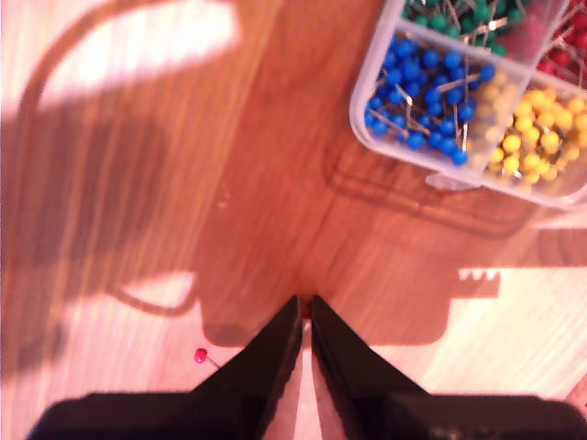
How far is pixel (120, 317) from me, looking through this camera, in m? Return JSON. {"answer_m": 0.132}
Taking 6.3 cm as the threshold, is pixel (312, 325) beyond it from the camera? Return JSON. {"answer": true}
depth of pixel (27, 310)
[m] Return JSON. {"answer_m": 0.130}
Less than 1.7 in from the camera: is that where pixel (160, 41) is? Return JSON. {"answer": false}
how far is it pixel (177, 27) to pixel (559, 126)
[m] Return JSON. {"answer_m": 0.096}
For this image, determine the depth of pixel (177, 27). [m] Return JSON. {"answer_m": 0.100}
